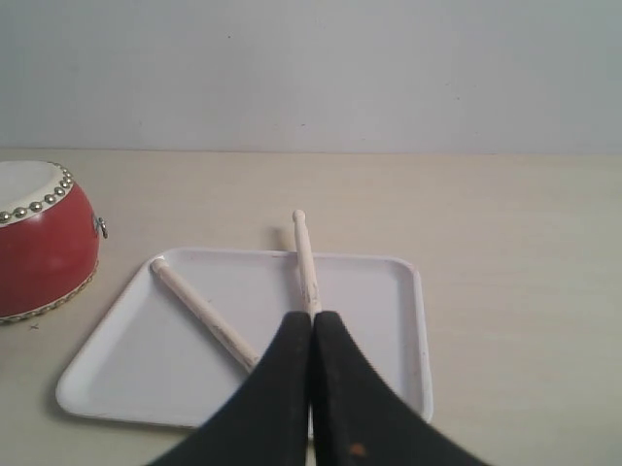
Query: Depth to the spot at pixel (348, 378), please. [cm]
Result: 8.4 cm
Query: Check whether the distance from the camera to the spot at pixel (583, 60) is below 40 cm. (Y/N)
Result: N
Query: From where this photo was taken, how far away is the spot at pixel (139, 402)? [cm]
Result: 33.6 cm
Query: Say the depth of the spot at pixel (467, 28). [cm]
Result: 57.3 cm
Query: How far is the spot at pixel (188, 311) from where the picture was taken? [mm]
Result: 413 mm
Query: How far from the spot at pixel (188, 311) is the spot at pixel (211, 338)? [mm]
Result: 42 mm
